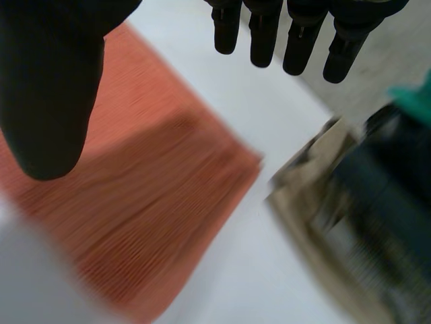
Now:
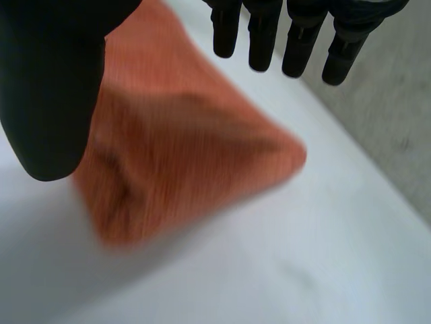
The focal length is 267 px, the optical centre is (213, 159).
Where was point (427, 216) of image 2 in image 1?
[310, 82]
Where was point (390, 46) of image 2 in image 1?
out of view
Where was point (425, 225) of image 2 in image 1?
[308, 91]
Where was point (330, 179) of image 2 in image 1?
[181, 38]
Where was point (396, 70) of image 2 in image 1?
out of view
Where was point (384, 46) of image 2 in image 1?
out of view
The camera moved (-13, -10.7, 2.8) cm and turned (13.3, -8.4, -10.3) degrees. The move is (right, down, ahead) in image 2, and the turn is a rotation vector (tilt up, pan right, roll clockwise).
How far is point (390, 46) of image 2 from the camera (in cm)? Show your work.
Same point in image 1: out of view, so can't triangulate
Estimated depth ≈ 55.9 cm
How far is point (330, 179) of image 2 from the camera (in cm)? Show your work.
Same point in image 1: (181, 38)
Lens distortion: small
Corrected for the turn = (181, 38) rotated by (-13.3, 8.4, 10.3) degrees = (236, 107)
Parallax in x = 236 - 330 = -94 px
Pixels from centre = 236 - 213 = 23 px
Depth = (focal length · move right - pixels from centre · move ahead) / parallax = (267 · (-13) - 23 · 2.8) / (-94) = (-3471 - 64.4) / (-94) = -3535.4 / (-94) = 37.6 cm
